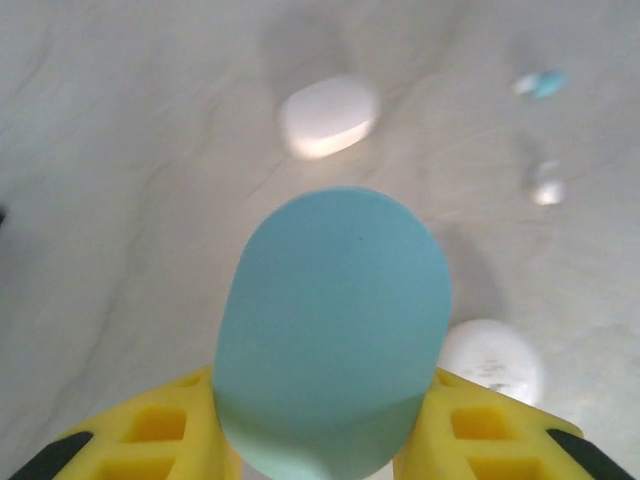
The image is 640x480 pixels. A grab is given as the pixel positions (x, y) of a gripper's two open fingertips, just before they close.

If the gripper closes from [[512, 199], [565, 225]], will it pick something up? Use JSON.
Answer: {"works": false, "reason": "slips"}

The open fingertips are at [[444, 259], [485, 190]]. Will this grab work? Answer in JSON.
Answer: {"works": false, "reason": "misses"}

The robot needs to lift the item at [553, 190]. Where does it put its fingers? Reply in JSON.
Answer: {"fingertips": [[518, 183], [571, 207]]}

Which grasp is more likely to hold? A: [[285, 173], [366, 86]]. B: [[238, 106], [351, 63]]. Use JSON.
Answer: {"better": "A", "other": "misses"}

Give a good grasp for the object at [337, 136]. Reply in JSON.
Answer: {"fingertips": [[265, 148], [378, 95]]}

